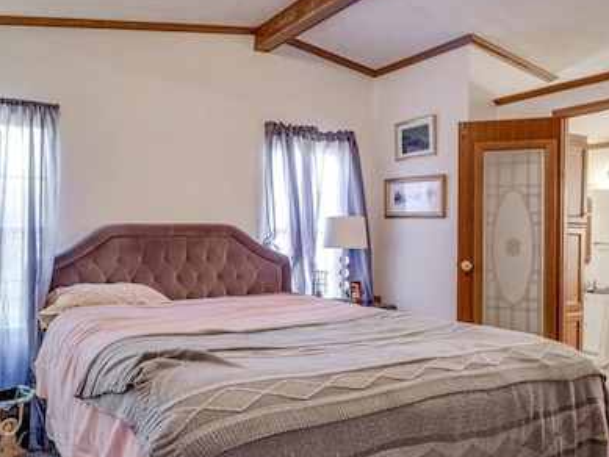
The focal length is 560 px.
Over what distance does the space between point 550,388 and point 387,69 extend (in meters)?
3.58

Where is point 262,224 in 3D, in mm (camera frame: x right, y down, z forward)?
(-346, -27, 4433)

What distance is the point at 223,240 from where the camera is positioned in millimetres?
4176

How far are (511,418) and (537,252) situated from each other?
8.49ft

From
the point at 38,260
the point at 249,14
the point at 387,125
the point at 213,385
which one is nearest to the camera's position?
the point at 213,385

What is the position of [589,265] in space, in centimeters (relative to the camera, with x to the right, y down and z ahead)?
(316, 43, 656)

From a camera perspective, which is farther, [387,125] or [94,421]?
[387,125]

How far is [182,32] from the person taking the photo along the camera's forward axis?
4.16 m

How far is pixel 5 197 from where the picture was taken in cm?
330

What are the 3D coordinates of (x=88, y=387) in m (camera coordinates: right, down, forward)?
(-0.77, 0.56, 1.88)

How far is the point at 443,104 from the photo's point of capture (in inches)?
179

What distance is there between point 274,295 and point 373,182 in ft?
5.50

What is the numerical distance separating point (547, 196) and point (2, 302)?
3761 millimetres

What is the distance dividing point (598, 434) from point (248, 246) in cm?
267

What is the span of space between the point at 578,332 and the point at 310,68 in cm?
299

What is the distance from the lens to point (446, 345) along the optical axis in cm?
219

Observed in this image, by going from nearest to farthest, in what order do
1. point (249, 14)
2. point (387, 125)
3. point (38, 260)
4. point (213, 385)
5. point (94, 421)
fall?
1. point (213, 385)
2. point (94, 421)
3. point (38, 260)
4. point (249, 14)
5. point (387, 125)

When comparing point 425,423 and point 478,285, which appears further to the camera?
point 478,285

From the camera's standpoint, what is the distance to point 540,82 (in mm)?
4964

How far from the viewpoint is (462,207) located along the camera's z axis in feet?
14.2

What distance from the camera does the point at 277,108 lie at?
460 centimetres

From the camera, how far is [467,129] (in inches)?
170

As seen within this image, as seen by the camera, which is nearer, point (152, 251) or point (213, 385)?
point (213, 385)
